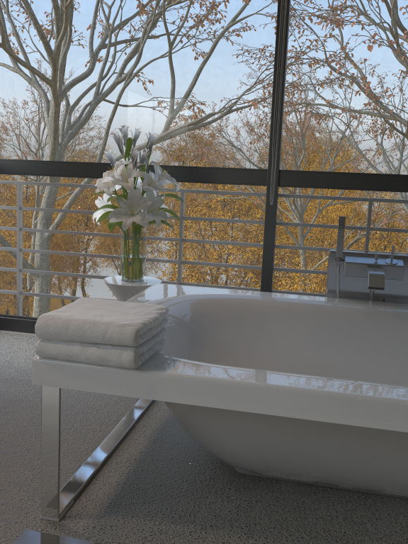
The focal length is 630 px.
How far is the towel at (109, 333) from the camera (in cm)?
190.7
